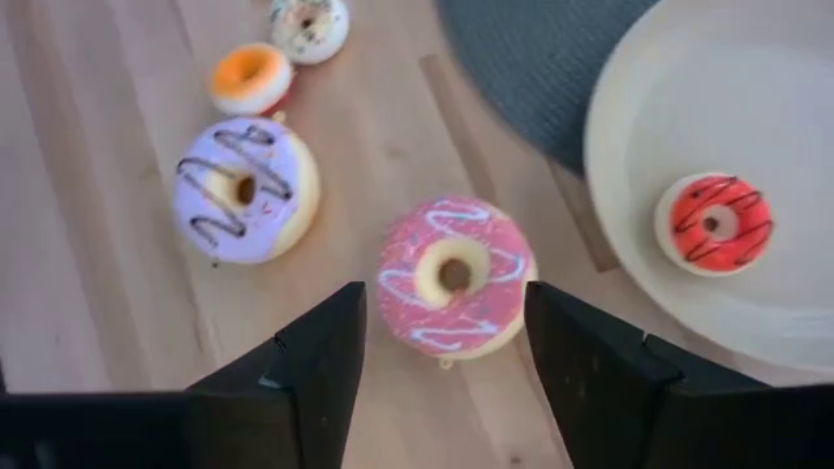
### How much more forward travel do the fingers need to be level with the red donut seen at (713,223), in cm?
9.3cm

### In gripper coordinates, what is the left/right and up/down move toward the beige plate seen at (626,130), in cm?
Right by 9.8cm, up by 3.0cm

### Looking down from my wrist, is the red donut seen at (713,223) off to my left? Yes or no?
No

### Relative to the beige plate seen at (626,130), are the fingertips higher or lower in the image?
Lower

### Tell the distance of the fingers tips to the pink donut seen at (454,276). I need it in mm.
112mm

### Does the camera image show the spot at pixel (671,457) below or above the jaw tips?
Below

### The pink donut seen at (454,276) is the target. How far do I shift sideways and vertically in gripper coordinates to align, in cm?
Right by 0.8cm, down by 4.2cm

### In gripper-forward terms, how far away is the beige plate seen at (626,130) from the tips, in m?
0.129m

